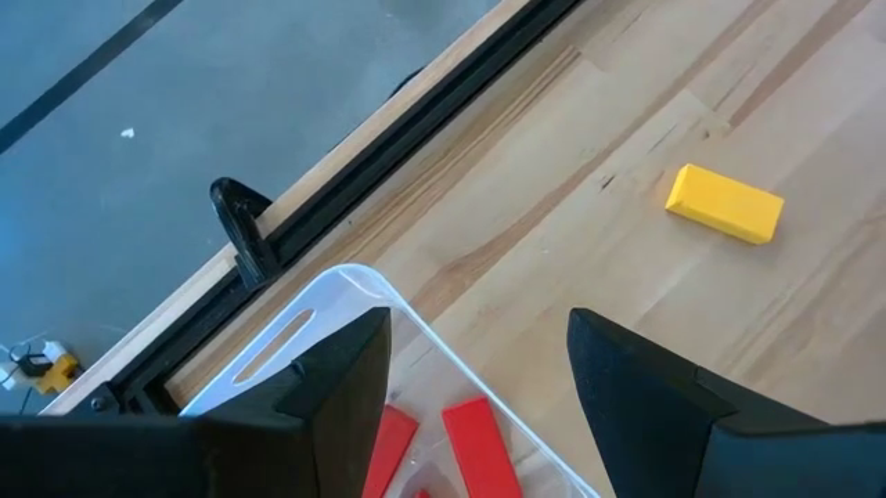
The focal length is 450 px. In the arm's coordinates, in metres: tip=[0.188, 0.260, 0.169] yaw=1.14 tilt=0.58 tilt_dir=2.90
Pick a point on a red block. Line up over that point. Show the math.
Red block: pixel (468, 419)
Where the gripper would land: (498, 346)
Gap right in the picture ≈ -0.018 m
Gap up in the picture ≈ -0.043 m
Picture right, in the arm's axes = (cos(yaw), sin(yaw)) = (cos(1.14), sin(1.14)) = (0.418, 0.909)
Picture up, in the arm's axes = (-sin(yaw), cos(yaw)) = (-0.909, 0.418)
Move = gap right × picture right + gap up × picture up = -0.018 × (0.418, 0.909) + (-0.043) × (-0.909, 0.418) = (0.032, -0.034) m
Target = tip + move = (0.188, 0.260) + (0.032, -0.034) = (0.220, 0.226) m
Distance to move = √(0.032² + (-0.034)²) = 0.047 m
Lined up before moving (within 0.02 m)? 0.047 ≥ 0.02, so no
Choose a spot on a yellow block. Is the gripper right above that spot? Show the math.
Yellow block: pixel (730, 206)
Where the gripper would land: (498, 346)
Gap right in the picture ≈ 0.146 m
Gap up in the picture ≈ 0.084 m
Picture right, in the arm's axes = (cos(yaw), sin(yaw)) = (cos(1.14), sin(1.14)) = (0.418, 0.909)
Picture up, in the arm's axes = (-sin(yaw), cos(yaw)) = (-0.909, 0.418)
Move = gap right × picture right + gap up × picture up = 0.146 × (0.418, 0.909) + 0.084 × (-0.909, 0.418) = (-0.015, 0.168) m
Target = tip + move = (0.188, 0.260) + (-0.015, 0.168) = (0.173, 0.428) m
Distance to move = √((-0.015)² + 0.168²) = 0.169 m
Lined up (within 0.02 m)? 0.169 ≥ 0.02, so no
